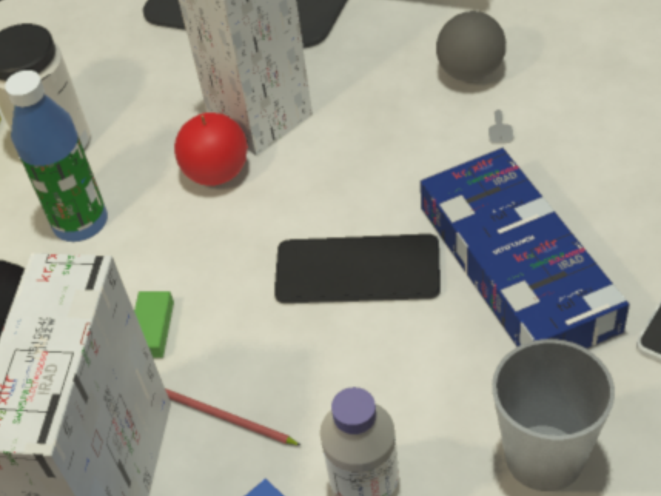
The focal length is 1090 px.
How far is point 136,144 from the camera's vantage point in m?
1.092

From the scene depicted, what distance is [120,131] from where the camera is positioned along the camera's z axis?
1106 millimetres

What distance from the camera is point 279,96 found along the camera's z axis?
3.411 ft

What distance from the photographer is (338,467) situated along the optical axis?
763 mm

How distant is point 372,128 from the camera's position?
42.17 inches

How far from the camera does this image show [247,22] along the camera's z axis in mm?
955

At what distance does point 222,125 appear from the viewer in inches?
39.64

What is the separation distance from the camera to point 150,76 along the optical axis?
1156mm

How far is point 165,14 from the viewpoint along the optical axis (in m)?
1.204

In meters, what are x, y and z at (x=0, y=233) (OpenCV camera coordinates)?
(-0.318, -0.015, 1.032)

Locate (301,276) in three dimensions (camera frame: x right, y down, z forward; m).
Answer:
(-0.026, 0.025, 0.952)
